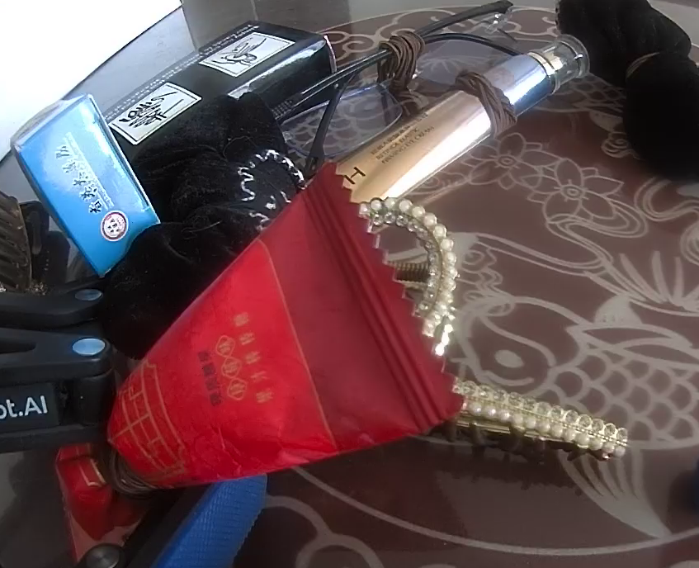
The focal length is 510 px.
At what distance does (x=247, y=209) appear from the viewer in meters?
0.126

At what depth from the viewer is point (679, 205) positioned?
146 mm

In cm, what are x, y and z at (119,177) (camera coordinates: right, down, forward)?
(-6.0, -2.7, 11.8)

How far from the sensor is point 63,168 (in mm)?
106

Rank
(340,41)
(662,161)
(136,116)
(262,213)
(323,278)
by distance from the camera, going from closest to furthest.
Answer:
(323,278)
(262,213)
(662,161)
(136,116)
(340,41)

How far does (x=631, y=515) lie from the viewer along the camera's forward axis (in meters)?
0.093

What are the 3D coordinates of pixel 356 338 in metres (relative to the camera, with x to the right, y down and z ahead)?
(0.001, 0.008, 0.071)

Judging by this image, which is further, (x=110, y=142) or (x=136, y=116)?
(x=136, y=116)

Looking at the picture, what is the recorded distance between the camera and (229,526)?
92 mm

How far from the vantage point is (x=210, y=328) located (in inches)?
3.18

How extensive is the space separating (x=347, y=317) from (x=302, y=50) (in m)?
0.153

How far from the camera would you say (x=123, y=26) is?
33.1cm

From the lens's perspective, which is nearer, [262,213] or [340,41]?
[262,213]

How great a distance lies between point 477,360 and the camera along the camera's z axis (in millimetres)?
128

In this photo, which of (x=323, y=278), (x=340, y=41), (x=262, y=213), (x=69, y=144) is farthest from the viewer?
(x=340, y=41)

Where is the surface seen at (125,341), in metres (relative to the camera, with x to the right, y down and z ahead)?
(-0.054, 0.013, 0.113)

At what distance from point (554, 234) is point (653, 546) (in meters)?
0.098

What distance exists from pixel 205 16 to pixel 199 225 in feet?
1.007

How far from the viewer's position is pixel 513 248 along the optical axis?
0.485ft

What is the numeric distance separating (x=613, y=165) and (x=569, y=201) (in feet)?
0.093

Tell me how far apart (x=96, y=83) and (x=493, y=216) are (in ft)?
0.997

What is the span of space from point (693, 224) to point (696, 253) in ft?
0.044

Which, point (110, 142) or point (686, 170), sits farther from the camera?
point (686, 170)
